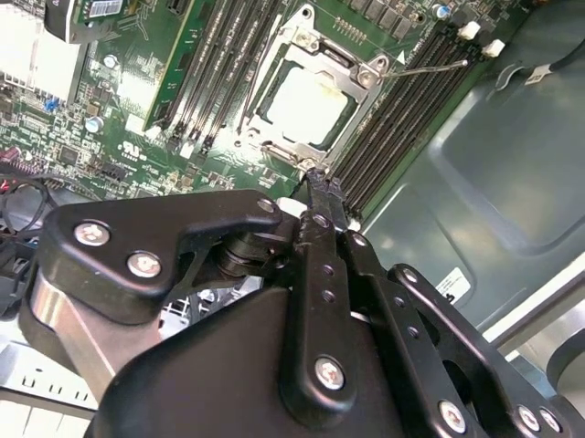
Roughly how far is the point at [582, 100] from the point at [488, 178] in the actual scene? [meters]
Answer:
0.054 m
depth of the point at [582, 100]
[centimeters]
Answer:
16.8 cm
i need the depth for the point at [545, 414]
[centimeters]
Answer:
8.0 cm
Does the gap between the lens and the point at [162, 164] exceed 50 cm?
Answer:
No
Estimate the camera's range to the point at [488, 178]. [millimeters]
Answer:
201 mm
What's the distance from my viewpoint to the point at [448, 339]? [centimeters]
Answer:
9.9 cm
